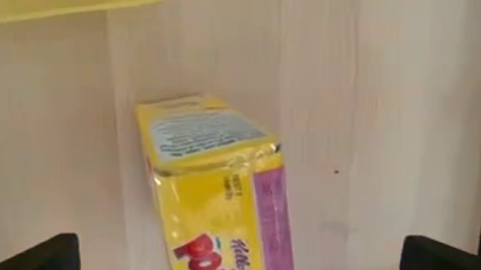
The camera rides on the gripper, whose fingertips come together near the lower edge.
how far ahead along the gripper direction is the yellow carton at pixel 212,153 0.04m
